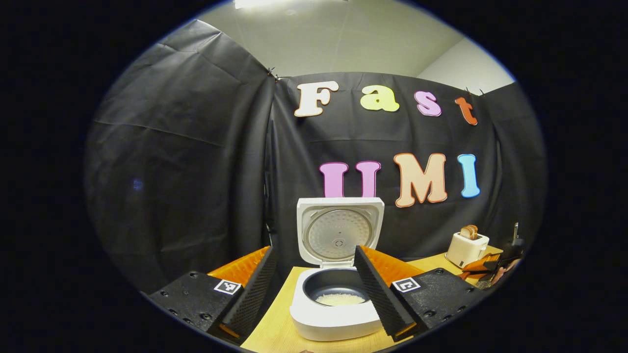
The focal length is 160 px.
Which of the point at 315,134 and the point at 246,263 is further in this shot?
the point at 315,134

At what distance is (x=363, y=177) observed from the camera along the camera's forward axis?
740mm

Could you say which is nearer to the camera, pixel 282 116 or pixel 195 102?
pixel 195 102

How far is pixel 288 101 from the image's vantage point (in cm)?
87.5

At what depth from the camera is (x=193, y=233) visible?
35.5cm

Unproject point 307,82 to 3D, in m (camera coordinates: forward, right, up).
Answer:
(0.868, -0.036, 0.733)

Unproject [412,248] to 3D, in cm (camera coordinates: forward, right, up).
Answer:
(65.0, 54.9, -44.0)

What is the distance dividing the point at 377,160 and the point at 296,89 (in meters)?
0.716

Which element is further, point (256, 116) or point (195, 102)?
point (256, 116)

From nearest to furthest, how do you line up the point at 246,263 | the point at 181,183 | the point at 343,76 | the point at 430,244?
1. the point at 246,263
2. the point at 181,183
3. the point at 430,244
4. the point at 343,76

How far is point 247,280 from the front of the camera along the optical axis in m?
0.078

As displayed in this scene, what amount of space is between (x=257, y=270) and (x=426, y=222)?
0.865m

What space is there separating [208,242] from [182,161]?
316 millimetres

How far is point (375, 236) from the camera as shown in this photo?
39.0 centimetres

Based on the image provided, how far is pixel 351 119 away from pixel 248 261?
2.755 ft

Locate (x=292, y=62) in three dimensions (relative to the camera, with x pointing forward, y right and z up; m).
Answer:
(0.910, -0.160, 1.042)

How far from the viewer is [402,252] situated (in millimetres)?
660

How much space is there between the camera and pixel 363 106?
2.494ft

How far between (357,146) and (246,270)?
767 millimetres

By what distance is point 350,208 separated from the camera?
0.384 metres

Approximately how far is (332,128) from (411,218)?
68.5 centimetres

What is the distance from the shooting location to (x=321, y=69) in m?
0.898

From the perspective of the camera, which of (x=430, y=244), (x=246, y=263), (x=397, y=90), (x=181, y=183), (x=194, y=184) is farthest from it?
(x=397, y=90)
